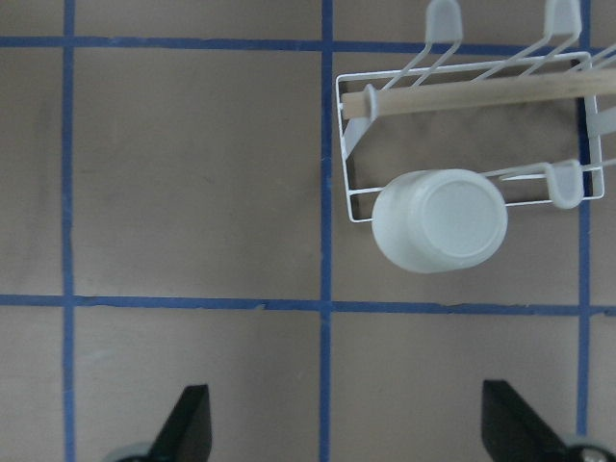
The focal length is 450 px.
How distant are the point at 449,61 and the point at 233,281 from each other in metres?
0.281

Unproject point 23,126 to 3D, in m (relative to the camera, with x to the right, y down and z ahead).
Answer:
(-0.263, -0.096, 0.410)

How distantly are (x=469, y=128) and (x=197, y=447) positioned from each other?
1.194 ft

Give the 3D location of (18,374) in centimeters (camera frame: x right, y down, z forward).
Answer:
(-27.2, 13.5, 41.6)

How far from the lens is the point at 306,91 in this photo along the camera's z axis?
0.407 meters

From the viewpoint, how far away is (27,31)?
1.337ft

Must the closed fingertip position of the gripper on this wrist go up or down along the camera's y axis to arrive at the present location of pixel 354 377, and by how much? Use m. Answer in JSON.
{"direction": "down", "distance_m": 0.078}

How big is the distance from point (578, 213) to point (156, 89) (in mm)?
402

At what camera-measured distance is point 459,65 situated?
1.322ft

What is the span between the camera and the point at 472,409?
413mm

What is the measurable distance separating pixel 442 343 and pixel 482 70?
25.1cm

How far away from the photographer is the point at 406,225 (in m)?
0.261

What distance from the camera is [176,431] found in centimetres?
11.7

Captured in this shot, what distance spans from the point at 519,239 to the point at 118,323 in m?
0.376

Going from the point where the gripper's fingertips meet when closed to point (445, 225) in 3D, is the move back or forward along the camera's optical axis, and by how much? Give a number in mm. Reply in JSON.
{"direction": "forward", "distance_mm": 91}

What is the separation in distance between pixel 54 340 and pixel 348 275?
0.280 m

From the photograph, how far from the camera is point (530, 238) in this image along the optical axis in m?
0.409

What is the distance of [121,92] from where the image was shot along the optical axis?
0.409 metres

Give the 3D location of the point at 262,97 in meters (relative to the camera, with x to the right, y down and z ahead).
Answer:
(-0.044, -0.121, 0.408)

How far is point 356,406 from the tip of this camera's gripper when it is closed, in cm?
27.7

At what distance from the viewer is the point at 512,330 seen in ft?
1.349

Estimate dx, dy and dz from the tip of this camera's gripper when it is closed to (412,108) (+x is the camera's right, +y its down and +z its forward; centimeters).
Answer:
(4.2, -12.2, 7.6)
